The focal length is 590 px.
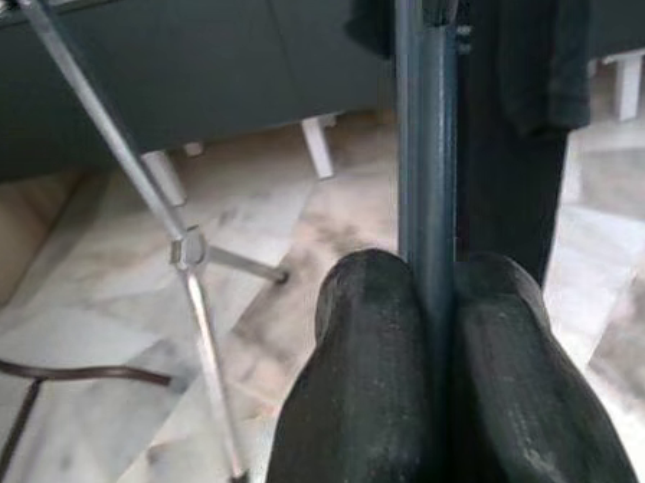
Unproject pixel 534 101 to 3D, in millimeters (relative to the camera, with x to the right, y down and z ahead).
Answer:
(200, -132, 528)

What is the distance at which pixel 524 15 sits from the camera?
490 millimetres

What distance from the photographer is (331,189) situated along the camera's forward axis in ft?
4.553

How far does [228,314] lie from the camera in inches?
46.22

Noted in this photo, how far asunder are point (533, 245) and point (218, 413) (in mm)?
510

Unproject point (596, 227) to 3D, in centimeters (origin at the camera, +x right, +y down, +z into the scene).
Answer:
(52.7, -2.6, 106.8)

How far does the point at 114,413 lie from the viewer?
3.508 ft

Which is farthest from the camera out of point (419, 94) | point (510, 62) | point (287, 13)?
point (287, 13)

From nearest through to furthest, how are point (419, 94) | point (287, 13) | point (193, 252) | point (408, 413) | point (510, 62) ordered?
point (408, 413) → point (419, 94) → point (510, 62) → point (193, 252) → point (287, 13)

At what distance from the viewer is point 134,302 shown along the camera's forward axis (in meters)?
1.281

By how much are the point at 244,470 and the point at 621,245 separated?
759 millimetres

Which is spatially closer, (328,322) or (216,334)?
(328,322)

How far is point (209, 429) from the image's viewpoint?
987mm

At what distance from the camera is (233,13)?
1095 mm

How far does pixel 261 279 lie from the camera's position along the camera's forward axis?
122.3 cm

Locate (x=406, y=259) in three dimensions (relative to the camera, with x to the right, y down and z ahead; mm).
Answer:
(13, 3, 87)

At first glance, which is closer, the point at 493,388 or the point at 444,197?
the point at 493,388

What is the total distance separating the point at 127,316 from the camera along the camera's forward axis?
4.123 feet

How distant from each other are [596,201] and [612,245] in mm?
125

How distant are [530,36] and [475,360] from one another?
499 millimetres

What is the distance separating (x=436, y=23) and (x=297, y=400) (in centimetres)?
5.3

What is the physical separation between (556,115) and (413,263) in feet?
1.611
